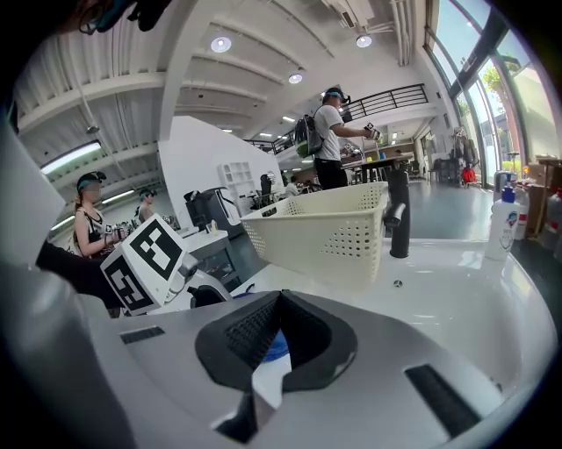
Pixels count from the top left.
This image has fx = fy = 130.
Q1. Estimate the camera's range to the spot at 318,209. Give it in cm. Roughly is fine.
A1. ~45cm.

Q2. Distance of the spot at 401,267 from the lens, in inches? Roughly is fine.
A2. ~8in.

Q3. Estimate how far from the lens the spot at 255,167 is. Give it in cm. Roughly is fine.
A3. ~423cm.

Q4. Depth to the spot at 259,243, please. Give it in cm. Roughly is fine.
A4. ~36cm.

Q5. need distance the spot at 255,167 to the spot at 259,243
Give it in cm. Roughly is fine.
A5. ~445cm.

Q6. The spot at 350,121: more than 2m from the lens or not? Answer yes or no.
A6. Yes.

